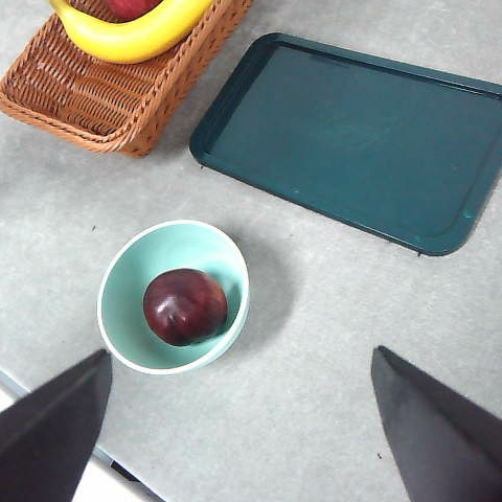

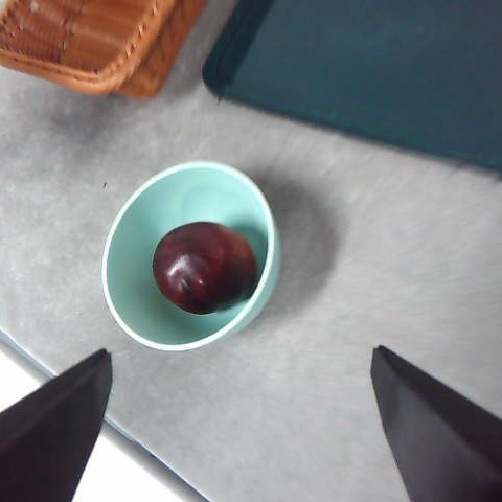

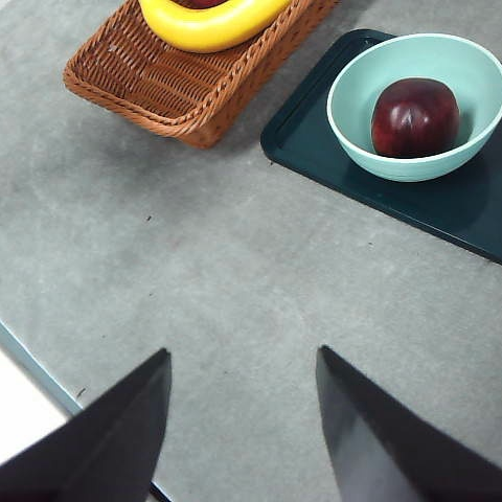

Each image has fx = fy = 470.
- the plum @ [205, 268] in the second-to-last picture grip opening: 2.5 in
